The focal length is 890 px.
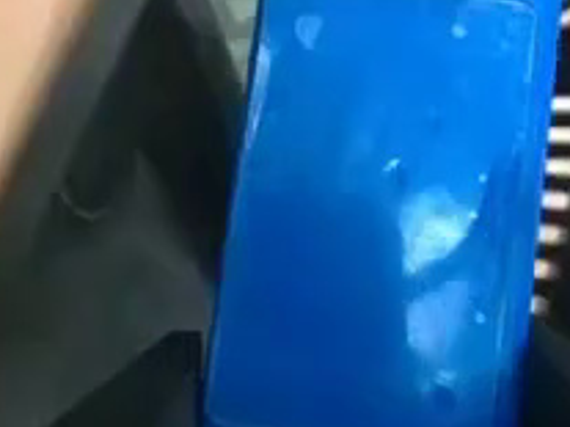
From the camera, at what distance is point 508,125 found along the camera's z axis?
0.102 meters

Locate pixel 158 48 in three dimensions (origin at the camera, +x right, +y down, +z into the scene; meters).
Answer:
(-0.021, -0.027, 0.148)

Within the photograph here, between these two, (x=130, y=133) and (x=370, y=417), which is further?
(x=130, y=133)

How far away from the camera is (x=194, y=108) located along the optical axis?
0.152 metres

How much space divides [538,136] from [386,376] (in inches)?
1.27

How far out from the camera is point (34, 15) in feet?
0.459

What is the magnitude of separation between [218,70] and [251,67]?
0.053 meters

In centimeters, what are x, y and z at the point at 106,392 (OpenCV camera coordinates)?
(-1.7, 1.7, 8.6)

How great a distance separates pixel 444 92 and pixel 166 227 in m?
0.062

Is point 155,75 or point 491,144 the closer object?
point 491,144

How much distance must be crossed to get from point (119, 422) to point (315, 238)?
0.033 m

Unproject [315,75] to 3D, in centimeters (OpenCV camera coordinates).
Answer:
(0.3, -1.6, 10.2)

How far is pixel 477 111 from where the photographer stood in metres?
0.102

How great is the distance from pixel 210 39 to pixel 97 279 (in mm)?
45

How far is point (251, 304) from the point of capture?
0.100 meters

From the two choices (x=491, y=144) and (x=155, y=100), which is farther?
(x=155, y=100)

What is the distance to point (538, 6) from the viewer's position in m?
0.104

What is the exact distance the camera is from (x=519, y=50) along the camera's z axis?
10.3 cm

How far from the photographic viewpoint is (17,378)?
0.136 m

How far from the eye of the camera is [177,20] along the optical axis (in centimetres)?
14.9

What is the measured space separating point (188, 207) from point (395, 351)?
0.200 ft
